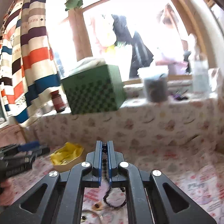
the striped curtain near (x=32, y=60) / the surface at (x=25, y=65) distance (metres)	0.042
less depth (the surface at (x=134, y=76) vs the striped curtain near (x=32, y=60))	striped curtain near (x=32, y=60)
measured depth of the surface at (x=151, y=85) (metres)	0.288
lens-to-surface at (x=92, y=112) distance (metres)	0.330
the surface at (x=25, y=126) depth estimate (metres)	0.504
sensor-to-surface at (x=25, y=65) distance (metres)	0.316
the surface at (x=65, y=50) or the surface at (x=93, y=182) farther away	surface at (x=65, y=50)
